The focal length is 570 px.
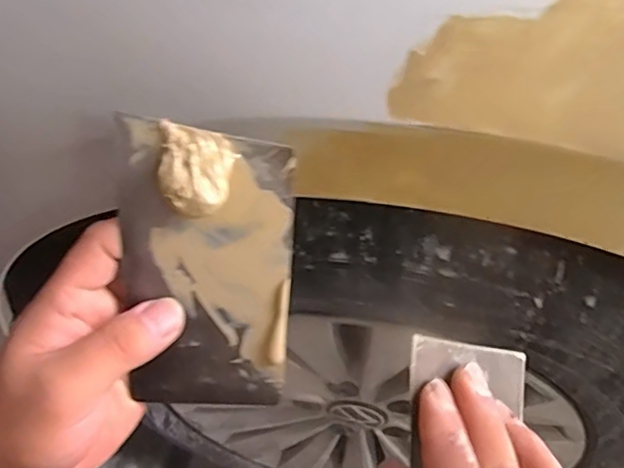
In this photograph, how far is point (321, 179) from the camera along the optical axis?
11.62 inches

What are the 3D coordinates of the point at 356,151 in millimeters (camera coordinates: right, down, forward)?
(21, -40, 280)

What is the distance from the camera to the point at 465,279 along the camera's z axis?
1.265 feet

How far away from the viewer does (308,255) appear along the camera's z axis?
1.296 ft

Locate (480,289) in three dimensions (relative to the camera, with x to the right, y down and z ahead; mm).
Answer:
(112, 37, 386)

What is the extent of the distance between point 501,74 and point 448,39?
0.090 feet

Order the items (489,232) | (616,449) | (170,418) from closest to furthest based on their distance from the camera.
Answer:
(489,232) < (616,449) < (170,418)

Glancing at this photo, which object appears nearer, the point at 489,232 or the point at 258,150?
the point at 258,150

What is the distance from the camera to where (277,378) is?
0.271 metres

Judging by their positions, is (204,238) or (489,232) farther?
(489,232)

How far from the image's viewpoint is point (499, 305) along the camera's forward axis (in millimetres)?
389

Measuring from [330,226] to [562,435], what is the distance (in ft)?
1.040

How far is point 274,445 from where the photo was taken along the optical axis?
2.304 ft

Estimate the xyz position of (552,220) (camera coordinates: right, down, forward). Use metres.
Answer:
(0.117, -0.006, 0.285)

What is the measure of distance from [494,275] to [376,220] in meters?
0.085

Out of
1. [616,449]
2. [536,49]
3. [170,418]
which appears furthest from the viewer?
[170,418]

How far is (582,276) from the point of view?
0.398 metres

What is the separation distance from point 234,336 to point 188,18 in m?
0.151

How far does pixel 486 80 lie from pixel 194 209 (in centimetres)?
13.7

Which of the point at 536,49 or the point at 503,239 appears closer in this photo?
the point at 536,49

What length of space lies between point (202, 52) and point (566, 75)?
6.39 inches

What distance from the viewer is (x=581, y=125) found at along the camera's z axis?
0.253 meters

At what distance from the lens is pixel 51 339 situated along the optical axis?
231 millimetres
